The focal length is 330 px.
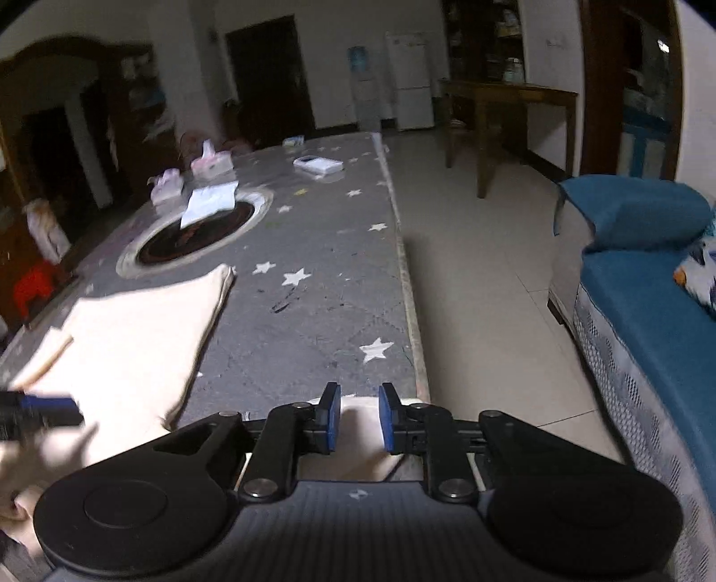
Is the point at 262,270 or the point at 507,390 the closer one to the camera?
the point at 262,270

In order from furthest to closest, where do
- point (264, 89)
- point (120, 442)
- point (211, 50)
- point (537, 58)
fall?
point (264, 89) → point (211, 50) → point (537, 58) → point (120, 442)

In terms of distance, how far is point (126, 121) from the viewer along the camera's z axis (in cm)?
253.7

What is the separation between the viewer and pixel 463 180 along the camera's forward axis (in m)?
2.301

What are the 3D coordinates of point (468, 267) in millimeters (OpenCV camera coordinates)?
(499, -193, 1438)

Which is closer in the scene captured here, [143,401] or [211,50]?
[143,401]

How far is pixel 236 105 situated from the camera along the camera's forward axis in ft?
11.845

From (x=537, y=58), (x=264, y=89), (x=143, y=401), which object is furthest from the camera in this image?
(x=264, y=89)

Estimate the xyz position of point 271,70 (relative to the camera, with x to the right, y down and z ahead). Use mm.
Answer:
(-1209, -3348, 3648)

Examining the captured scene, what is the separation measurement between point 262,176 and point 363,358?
0.611 m

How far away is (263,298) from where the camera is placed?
31.6 cm

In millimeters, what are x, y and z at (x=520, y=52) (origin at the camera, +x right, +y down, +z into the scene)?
(1409, -2245, 1974)

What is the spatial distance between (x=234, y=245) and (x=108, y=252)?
1.238ft

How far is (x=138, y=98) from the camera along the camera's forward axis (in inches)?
101.00

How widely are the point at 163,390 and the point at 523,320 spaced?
3.934 ft

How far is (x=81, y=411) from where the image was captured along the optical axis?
192 mm

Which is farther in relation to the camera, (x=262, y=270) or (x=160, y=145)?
(x=160, y=145)

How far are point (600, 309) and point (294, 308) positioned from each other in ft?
2.688

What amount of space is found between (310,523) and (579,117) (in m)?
2.454

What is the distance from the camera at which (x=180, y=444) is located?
7.0cm

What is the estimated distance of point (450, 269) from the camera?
4.738ft

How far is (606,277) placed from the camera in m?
0.706

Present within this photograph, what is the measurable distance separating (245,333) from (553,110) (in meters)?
2.627
